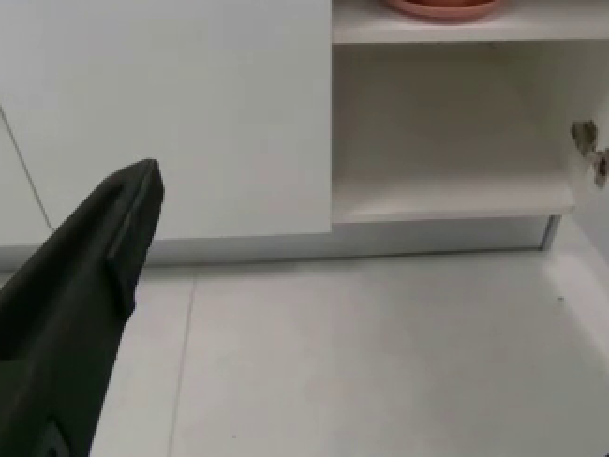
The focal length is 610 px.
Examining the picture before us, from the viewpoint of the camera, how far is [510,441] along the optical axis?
0.756 meters

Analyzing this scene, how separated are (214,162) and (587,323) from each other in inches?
22.72

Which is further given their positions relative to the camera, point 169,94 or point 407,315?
point 407,315

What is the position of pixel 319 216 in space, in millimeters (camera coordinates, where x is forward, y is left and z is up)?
(861, -24, 17)

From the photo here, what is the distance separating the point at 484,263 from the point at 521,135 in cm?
22.1

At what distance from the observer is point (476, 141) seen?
0.972 m

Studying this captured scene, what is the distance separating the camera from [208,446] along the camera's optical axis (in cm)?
77.2

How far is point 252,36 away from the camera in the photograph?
68.5 cm

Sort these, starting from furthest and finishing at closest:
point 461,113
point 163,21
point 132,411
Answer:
1. point 461,113
2. point 132,411
3. point 163,21

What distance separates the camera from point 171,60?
2.304ft

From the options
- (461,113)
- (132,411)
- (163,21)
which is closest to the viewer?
(163,21)

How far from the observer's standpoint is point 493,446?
0.752m

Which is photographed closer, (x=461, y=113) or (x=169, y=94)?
(x=169, y=94)

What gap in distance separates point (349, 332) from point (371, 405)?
0.378 ft

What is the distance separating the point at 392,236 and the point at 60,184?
47.3cm

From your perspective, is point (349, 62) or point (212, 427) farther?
point (349, 62)

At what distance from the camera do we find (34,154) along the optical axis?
2.555 feet

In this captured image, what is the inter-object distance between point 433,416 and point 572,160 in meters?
0.421

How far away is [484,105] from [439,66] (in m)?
0.131

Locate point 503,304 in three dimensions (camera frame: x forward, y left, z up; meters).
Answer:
(0.896, -0.298, -0.113)

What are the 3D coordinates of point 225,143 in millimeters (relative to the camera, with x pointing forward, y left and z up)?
(777, 95, 107)

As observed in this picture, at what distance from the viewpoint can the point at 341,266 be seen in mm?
954

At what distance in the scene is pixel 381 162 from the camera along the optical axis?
951 mm
